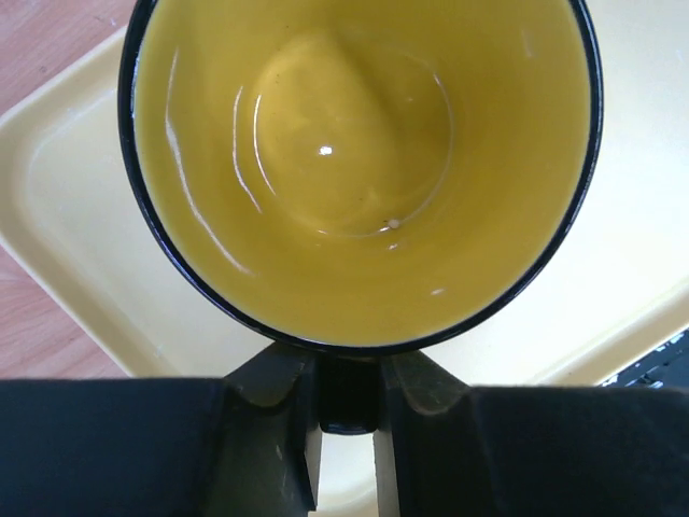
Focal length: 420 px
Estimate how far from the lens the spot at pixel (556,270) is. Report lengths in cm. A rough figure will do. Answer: It's roughly 18 cm from the lens.
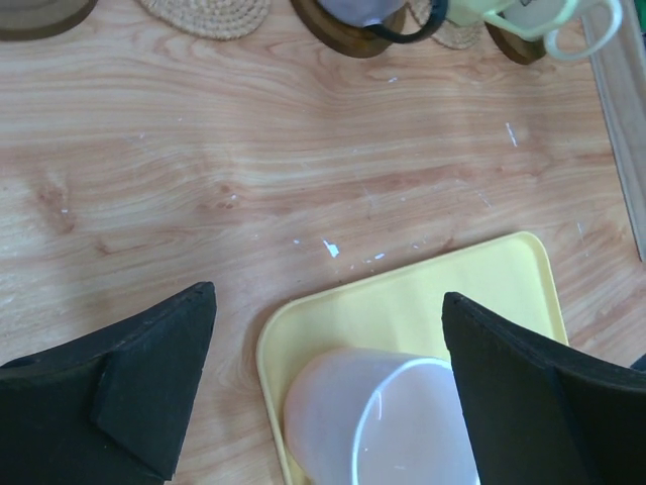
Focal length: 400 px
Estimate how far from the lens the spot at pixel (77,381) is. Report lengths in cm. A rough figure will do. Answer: It's roughly 7 cm from the lens.
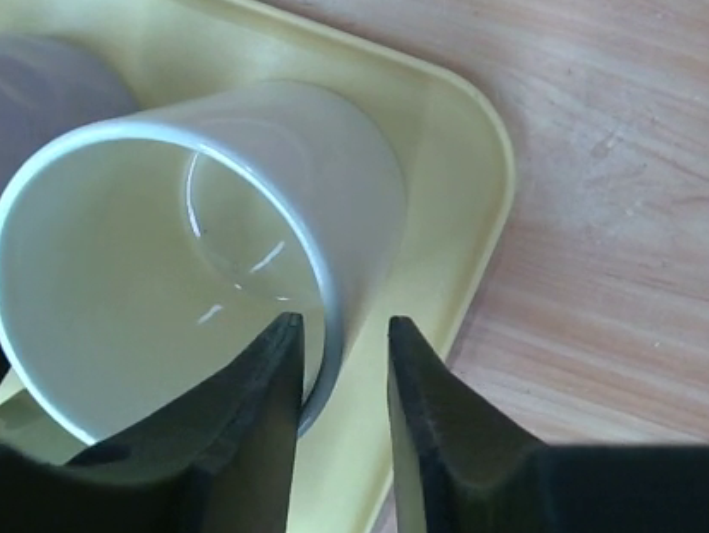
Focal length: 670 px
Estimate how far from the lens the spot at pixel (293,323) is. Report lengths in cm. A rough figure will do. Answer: It's roughly 14 cm from the lens.
